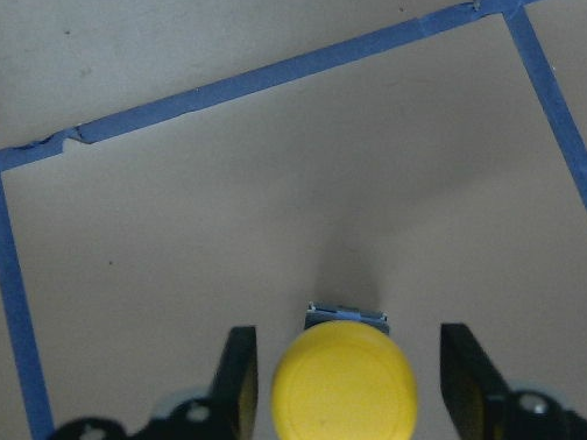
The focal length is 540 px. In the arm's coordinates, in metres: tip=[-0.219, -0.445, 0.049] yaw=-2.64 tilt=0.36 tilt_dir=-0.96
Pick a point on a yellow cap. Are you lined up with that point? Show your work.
Yellow cap: pixel (345, 387)
Spot straight below the gripper: (347, 355)
Offset right in the image ~ -0.002 m
Offset up in the image ~ -0.005 m
Image right, in the arm's axes = (cos(yaw), sin(yaw)) = (cos(-2.64), sin(-2.64)) = (-0.877, -0.481)
Image up, in the arm's axes = (-sin(yaw), cos(yaw)) = (0.481, -0.877)
Move = offset right * image right + offset up * image up = -0.002 * (-0.877, -0.481) + (-0.005) * (0.481, -0.877) = (-0.001, 0.005) m
Goal = tip + move = (-0.219, -0.445) + (-0.001, 0.005) = (-0.220, -0.440) m
Length of the move = sqrt((-0.001)**2 + 0.005**2) = 0.005 m
Lined up (within 0.02 m)? 0.005 < 0.02, so yes
